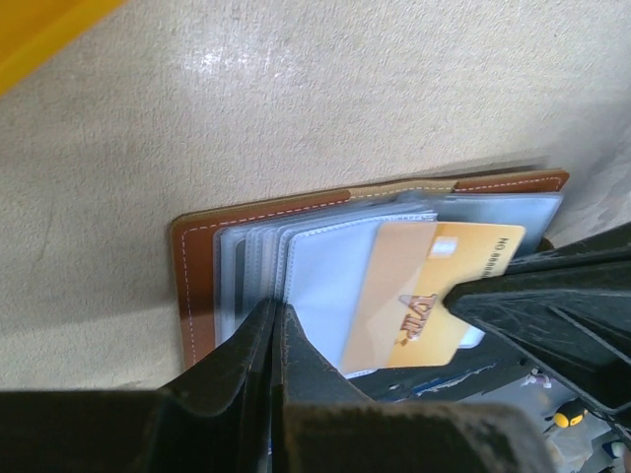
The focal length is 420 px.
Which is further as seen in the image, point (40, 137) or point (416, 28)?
point (416, 28)

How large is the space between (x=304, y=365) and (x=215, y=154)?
58mm

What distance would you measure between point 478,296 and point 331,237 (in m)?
0.066

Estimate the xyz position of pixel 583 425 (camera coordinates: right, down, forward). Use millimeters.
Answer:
(510, 360, 819)

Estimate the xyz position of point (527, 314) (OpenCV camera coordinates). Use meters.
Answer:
(0.082, 0.030, 0.165)

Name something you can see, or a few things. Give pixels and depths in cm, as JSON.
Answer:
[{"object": "wallet", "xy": [190, 276], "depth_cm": 12.9}]

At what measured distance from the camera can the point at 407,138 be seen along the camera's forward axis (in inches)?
5.44

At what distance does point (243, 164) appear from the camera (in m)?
0.116

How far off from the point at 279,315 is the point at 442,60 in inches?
3.47

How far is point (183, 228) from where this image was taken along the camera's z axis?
0.386 ft

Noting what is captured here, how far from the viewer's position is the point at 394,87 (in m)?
0.122

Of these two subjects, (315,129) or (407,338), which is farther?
(407,338)

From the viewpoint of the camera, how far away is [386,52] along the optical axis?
0.371 ft

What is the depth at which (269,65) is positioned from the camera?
0.100 metres

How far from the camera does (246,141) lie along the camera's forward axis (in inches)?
4.38

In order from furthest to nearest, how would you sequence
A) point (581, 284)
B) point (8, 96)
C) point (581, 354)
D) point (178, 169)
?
point (581, 354), point (581, 284), point (178, 169), point (8, 96)

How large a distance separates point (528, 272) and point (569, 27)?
8.5 centimetres

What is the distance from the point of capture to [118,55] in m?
0.084
